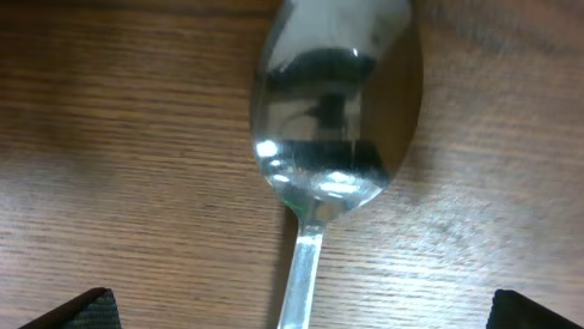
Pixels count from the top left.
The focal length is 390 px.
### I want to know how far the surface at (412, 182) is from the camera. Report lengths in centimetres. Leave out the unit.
11.7

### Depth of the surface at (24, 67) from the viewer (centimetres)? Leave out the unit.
10.9

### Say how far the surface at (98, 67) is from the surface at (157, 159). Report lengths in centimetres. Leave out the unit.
3.0

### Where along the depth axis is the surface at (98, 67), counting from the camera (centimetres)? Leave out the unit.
10.8

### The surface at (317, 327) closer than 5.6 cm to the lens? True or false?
false

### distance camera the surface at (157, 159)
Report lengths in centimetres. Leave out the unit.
11.7

